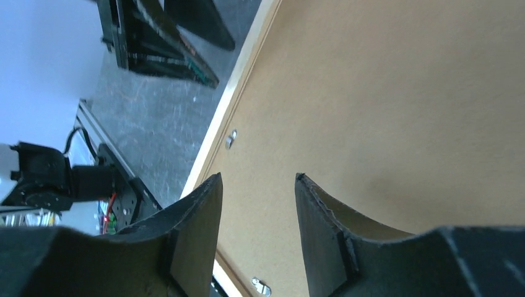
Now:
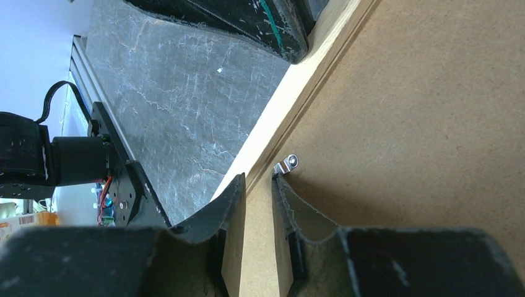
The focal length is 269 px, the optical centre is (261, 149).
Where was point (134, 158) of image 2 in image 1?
[134, 175]
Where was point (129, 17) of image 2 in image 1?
[131, 79]
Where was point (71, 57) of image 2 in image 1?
[77, 117]
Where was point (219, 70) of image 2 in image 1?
[194, 99]
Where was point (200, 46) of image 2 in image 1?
[182, 88]
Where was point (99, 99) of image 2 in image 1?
[103, 141]
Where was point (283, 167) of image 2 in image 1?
[230, 137]
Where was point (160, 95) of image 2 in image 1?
[155, 124]
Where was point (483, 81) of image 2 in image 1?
[295, 76]
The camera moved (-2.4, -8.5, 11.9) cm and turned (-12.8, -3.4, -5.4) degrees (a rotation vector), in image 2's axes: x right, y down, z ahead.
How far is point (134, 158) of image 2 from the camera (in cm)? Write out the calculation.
Same point in image 1: (134, 175)
Lens distortion: small
Without the rotation = (134, 175) rotated by (12.8, 3.4, 5.4) degrees = (153, 104)
Shift in y = 104 - 158 = -54 px
Pixels from centre = 104 - 149 = -45 px
Depth = (focal length * move down - pixels from centre * move ahead) / shift = (269 * (-8.5) - (-45) * 11.9) / (-54) = (-2286.5 - (-535.5)) / (-54) = -1751 / (-54) = 32.4 cm
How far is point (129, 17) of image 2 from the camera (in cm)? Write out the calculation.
Same point in image 1: (131, 79)
Lens distortion: small
Without the rotation = (131, 79) rotated by (12.8, 3.4, 5.4) degrees = (150, 0)
Shift in x = 150 - 129 = 21 px
Pixels from centre = 150 - 261 = -111 px
Depth = (focal length * move right - pixels from centre * move ahead) / shift = (269 * (-2.4) - (-111) * 11.9) / 21 = (-645.6 - (-1320.9)) / 21 = 675.3 / 21 = 32.2 cm
